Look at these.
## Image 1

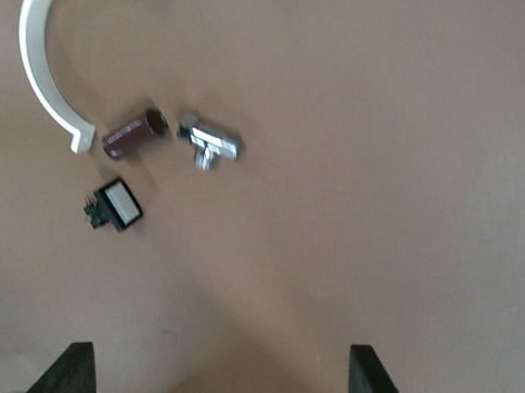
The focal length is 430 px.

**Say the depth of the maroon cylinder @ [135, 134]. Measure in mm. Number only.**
402

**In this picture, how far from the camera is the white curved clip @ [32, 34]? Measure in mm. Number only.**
404

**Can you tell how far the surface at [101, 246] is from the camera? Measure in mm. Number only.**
501

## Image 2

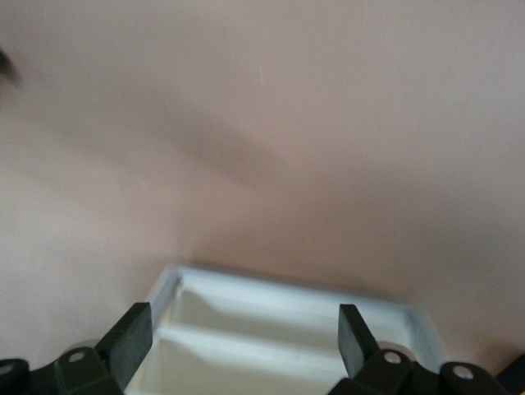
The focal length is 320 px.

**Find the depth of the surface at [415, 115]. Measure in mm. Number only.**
276

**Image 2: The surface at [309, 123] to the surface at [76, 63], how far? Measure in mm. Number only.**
227

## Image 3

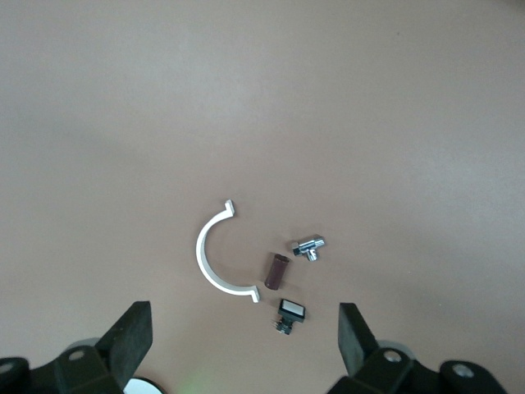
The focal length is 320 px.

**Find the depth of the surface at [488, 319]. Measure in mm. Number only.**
580

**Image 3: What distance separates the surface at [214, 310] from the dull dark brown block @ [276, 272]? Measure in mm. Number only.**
161

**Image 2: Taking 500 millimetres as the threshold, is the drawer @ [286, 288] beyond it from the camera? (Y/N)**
N

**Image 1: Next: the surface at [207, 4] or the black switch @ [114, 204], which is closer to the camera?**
surface at [207, 4]

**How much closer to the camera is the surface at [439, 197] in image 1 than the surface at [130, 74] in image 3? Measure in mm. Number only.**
202

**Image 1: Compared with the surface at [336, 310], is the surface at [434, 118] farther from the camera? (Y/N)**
N

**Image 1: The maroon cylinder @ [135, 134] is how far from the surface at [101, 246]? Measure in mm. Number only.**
169

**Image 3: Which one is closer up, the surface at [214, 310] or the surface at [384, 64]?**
surface at [384, 64]

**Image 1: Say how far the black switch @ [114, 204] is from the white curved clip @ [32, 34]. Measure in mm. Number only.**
178

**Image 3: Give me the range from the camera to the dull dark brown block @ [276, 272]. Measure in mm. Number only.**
583

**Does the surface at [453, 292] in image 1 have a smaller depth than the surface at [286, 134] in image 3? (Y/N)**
Y

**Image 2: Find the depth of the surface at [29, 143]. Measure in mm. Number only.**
339

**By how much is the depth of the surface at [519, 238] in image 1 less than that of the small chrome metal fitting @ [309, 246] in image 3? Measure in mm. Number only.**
207

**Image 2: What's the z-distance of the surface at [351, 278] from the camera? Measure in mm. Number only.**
353

